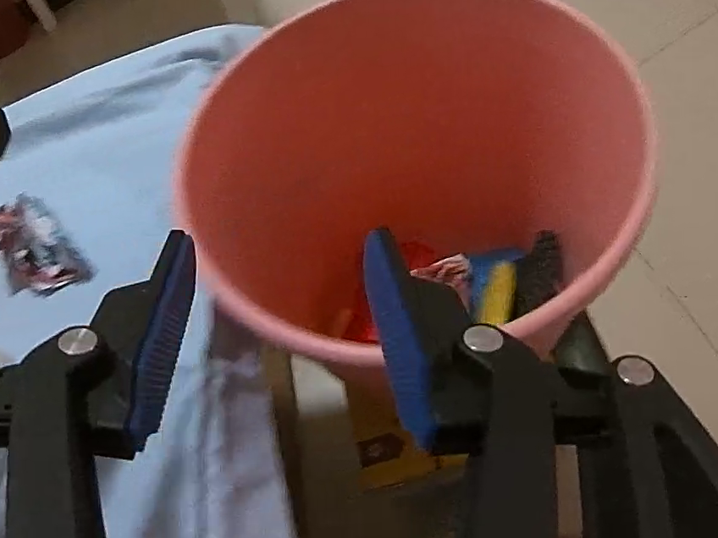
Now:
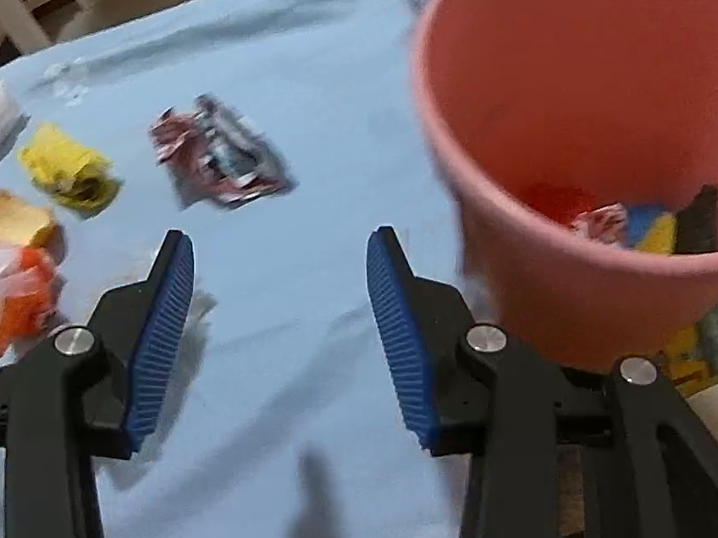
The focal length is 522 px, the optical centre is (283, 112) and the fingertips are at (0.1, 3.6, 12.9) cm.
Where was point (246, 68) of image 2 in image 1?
[65, 163]
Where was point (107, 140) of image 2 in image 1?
out of view
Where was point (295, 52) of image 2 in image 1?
[105, 145]
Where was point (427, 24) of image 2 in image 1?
[194, 117]
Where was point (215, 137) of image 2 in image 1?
[28, 233]
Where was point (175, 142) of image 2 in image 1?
out of view
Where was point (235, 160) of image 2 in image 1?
[45, 253]
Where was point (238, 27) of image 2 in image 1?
[62, 122]
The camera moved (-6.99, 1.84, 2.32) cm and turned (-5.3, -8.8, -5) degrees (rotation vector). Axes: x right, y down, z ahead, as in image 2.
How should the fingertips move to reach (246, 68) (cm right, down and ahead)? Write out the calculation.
In image 1: (65, 163)
Lens distortion: too large to triangulate
Depth by eye ≈ 32.8 cm
Right of the camera = (x − centre x) × depth ÷ focal length = (246 − 283) × 32.8 ÷ 522 = -2.3 cm
Down from the camera = (y − centre y) × depth ÷ focal length = (68 − 112) × 32.8 ÷ 522 = -2.8 cm
From the fingertips = (right, down, depth) − fingertips = (-2.3, -2.8, 32.8) − (0.1, 3.6, 12.9) = (-2.4, -6.4, 19.9) cm
Is that point where the fingertips would close? no
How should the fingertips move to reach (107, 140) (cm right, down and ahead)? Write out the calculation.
In image 1: out of view, so can't triangulate
Depth by eye ≈ 33.4 cm
Right of the camera ≈ -11.8 cm
Down from the camera ≈ 1.9 cm
From the fingertips = (right, down, depth) − fingertips = (-11.8, 1.9, 33.4) − (0.1, 3.6, 12.9) = (-11.9, -1.7, 20.5) cm
Is that point where the fingertips would close? no
